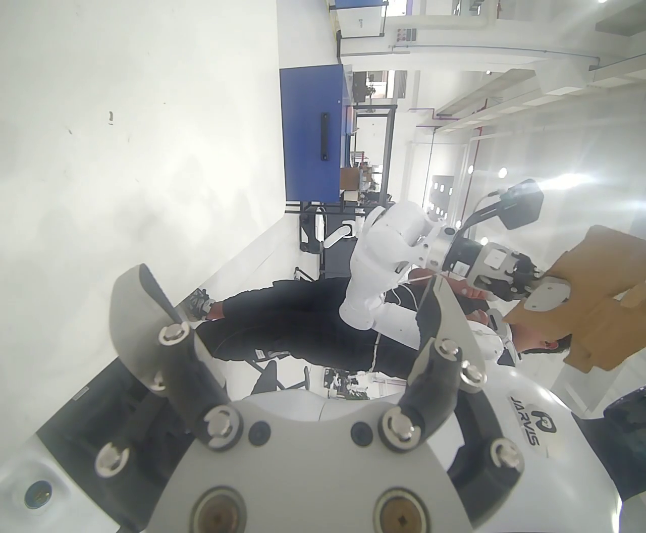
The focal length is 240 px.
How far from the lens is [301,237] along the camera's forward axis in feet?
12.181

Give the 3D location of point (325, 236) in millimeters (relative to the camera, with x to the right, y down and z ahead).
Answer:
(195, -467, 3872)

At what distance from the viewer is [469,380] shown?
0.079m

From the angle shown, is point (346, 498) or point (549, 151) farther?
point (549, 151)

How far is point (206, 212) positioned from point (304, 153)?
0.534 metres

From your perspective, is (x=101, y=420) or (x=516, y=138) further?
(x=516, y=138)

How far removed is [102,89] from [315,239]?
3.432 meters

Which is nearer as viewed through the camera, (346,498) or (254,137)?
(346,498)

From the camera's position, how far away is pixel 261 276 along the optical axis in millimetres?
2270

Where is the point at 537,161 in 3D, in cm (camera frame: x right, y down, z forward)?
(432.7, -201.4, 436.8)

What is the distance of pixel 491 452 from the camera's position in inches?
2.50

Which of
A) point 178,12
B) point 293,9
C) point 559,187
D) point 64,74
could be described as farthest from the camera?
point 559,187

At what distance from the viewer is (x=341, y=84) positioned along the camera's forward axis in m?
0.707

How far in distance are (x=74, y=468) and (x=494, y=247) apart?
0.949 meters

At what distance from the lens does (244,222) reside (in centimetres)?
47.6

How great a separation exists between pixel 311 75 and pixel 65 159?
2.464ft

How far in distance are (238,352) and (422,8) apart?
6740 millimetres

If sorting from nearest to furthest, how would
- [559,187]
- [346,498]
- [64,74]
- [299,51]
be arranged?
[346,498], [64,74], [299,51], [559,187]

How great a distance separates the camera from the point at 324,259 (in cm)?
516.2

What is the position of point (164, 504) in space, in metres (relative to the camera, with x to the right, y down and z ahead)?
(-0.031, 0.049, 0.045)

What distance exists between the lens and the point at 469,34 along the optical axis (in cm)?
401.8

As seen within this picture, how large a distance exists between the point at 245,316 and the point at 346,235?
2.749 m

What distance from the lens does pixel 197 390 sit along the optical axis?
2.59 inches
